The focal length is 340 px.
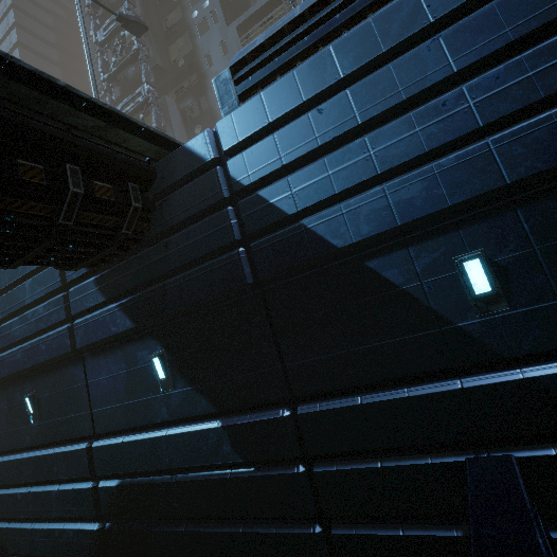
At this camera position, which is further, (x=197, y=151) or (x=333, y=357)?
(x=197, y=151)

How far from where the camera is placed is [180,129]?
25.6 meters

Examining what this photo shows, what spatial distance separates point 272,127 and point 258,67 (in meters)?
1.87

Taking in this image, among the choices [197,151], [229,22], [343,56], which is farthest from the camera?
[229,22]

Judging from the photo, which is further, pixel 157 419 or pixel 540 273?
pixel 157 419

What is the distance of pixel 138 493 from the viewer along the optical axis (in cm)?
793

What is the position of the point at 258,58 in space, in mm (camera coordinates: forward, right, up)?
(7121, -434, 4810)

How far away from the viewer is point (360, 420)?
5.65 meters

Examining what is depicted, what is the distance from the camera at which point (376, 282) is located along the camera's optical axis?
574 cm

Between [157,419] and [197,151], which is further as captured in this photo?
[157,419]

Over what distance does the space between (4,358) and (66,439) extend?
3.54 m

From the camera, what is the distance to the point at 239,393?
6949 millimetres

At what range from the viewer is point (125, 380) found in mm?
8497

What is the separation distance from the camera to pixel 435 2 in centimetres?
512

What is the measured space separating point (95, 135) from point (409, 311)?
22.6 feet

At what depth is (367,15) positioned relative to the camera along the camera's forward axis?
6097 mm

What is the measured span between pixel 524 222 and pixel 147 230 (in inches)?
281

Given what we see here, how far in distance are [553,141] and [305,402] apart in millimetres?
5485

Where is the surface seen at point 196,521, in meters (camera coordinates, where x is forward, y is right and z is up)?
(7.35, -1.73, -5.07)

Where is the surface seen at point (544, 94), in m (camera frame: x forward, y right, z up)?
(4.54, 3.55, 2.47)

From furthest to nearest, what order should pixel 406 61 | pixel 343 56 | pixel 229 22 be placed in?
pixel 229 22 → pixel 343 56 → pixel 406 61

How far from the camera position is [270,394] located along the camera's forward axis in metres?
6.63

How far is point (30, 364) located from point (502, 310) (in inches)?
474
